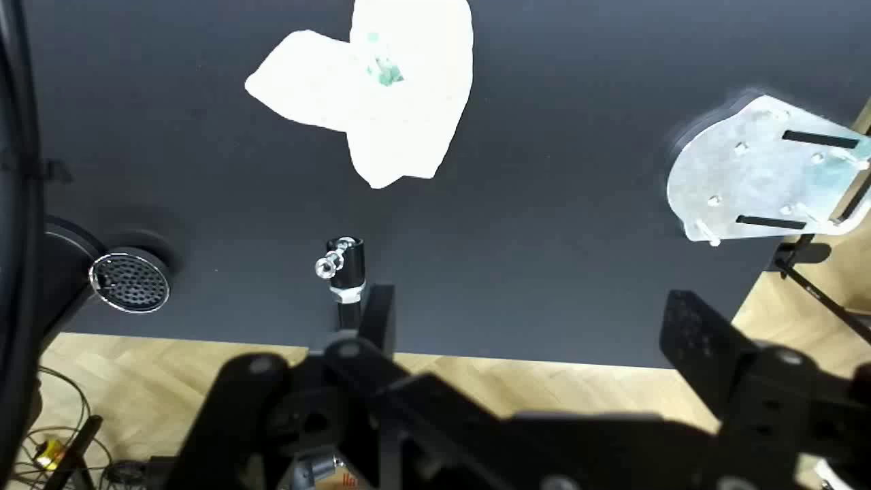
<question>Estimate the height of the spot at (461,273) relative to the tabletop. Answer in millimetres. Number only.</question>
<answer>0</answer>
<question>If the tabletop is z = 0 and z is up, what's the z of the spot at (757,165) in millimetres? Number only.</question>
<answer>30</answer>
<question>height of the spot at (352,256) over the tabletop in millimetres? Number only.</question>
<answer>199</answer>
